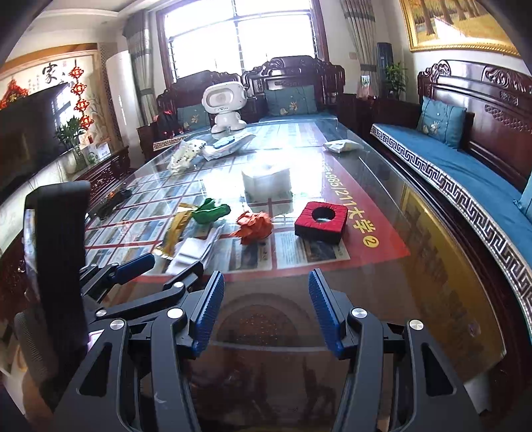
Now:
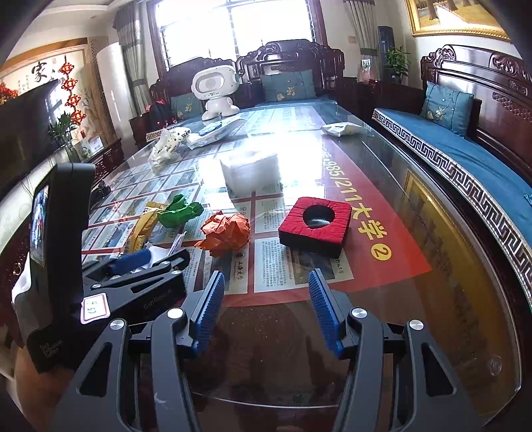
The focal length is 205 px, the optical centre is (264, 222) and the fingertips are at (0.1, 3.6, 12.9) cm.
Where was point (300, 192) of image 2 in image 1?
[308, 199]
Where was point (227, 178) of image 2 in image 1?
[248, 187]
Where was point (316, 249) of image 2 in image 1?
[321, 238]
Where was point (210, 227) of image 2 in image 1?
[243, 220]
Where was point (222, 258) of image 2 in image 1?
[250, 246]
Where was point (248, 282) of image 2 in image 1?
[272, 262]
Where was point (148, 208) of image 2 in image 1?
[181, 208]
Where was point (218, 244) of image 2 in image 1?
[250, 233]
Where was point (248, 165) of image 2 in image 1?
[267, 176]
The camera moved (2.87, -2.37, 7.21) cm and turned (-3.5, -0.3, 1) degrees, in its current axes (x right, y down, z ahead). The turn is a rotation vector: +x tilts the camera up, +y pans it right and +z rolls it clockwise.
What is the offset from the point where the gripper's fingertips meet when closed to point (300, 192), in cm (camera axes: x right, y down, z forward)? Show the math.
In image 1: (308, 199)
Lens distortion: small
With the camera's turn undone = (308, 199) rotated by (3.5, 0.3, -1) degrees = (309, 185)
Parallax in x = 309 − 300 = 9 px, too small to triangulate
Depth ≈ 30.6 cm
Right of the camera = (x − centre x) × depth ÷ focal length = (300 − 264) × 30.6 ÷ 205 = 5.4 cm
Down from the camera = (y − centre y) × depth ÷ focal length = (192 − 222) × 30.6 ÷ 205 = -4.5 cm
From the fingertips = (right, down, depth) − fingertips = (5.4, -4.5, 30.6) − (0.1, 3.6, 12.9) = (5.3, -8.1, 17.7) cm
Between the fingers? no
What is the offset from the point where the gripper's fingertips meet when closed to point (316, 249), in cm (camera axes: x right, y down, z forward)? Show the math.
In image 1: (321, 238)
Lens distortion: small
With the camera's turn undone = (321, 238) rotated by (3.5, 0.3, -1) degrees = (322, 224)
Parallax in y = 224 − 249 = -25 px
Pixels from centre = 224 − 222 = 2 px
Depth = (focal length × move down − pixels from centre × move ahead) ÷ parallax = (205 × (-2.37) − 2 × 7.21) ÷ (-25) = (-485.85 − 14.42) ÷ (-25) = -500.27 ÷ (-25) = 20.0 cm
Right of the camera = (x − centre x) × depth ÷ focal length = (316 − 264) × 20.0 ÷ 205 = 5.1 cm
Down from the camera = (y − centre y) × depth ÷ focal length = (249 − 222) × 20.0 ÷ 205 = 2.6 cm
From the fingertips = (right, down, depth) − fingertips = (5.1, 2.6, 20.0) − (0.1, 3.6, 12.9) = (5.0, -1.0, 7.1) cm
Between the fingers? no
